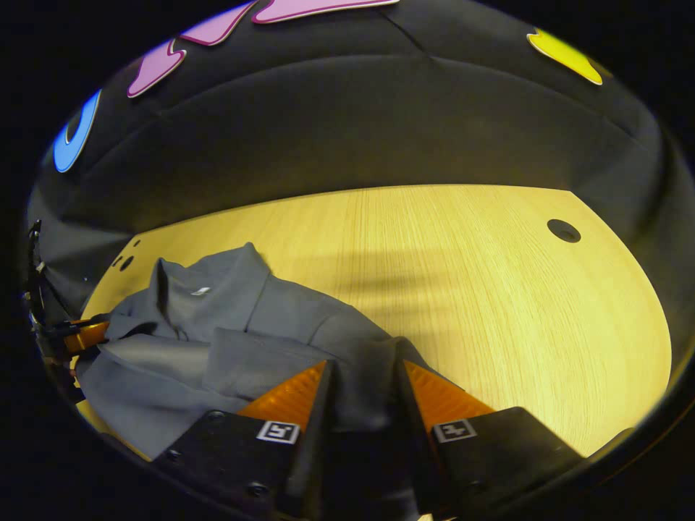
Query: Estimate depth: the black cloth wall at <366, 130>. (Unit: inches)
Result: 9.5
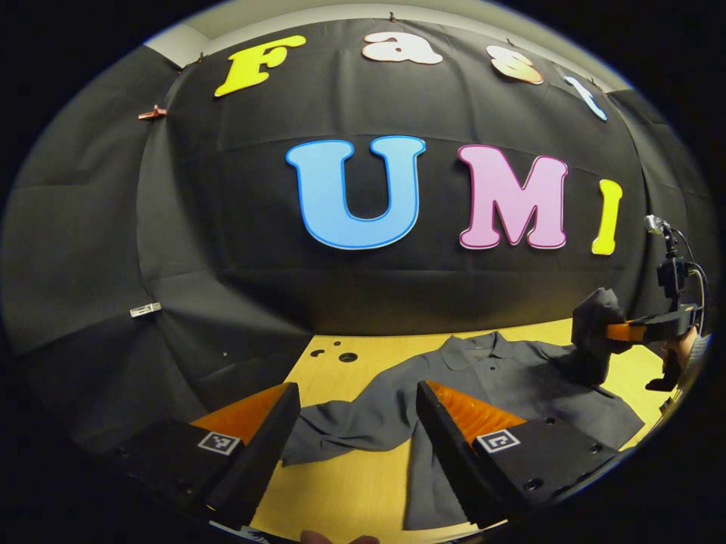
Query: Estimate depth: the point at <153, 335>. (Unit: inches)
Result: 18.5
